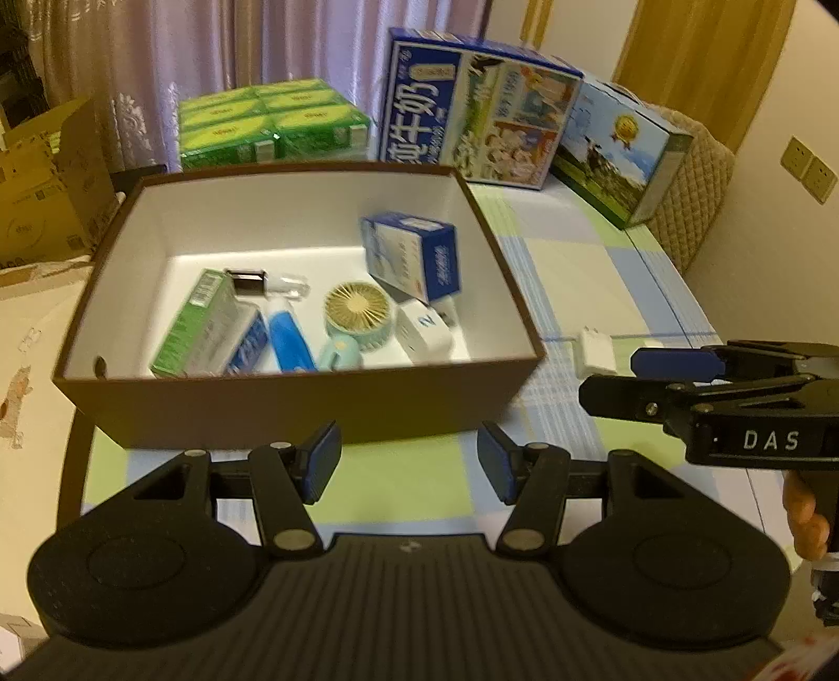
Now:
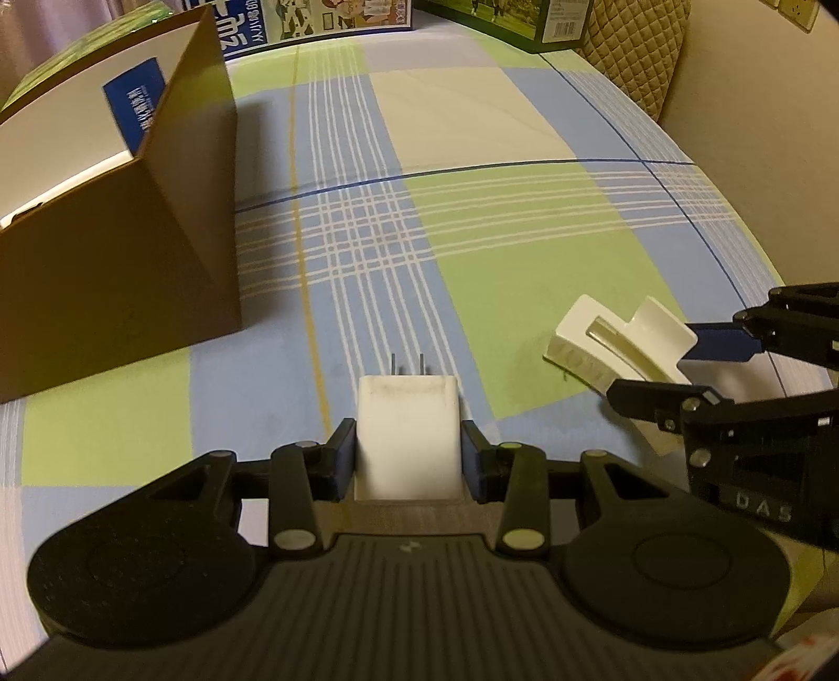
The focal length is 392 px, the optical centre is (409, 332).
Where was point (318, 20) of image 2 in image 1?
[479, 168]
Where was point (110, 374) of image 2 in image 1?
[394, 442]
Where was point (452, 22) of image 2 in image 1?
[567, 187]
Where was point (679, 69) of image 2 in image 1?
[711, 225]
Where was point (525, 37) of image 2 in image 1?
[620, 218]
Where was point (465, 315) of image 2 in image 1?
[601, 430]
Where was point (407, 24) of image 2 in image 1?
[538, 186]
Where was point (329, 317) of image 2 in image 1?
[539, 424]
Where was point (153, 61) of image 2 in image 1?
[454, 227]
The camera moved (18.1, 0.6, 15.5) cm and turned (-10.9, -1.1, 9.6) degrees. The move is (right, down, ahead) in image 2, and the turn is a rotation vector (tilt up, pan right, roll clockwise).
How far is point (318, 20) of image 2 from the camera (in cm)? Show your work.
Match in image 1: (479, 168)
Lens distortion: too large to triangulate
Depth ≈ 36.1 cm
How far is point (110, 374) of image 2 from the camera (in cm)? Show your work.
Match in image 1: (394, 442)
Lens distortion: too large to triangulate
Depth ≈ 18.2 cm
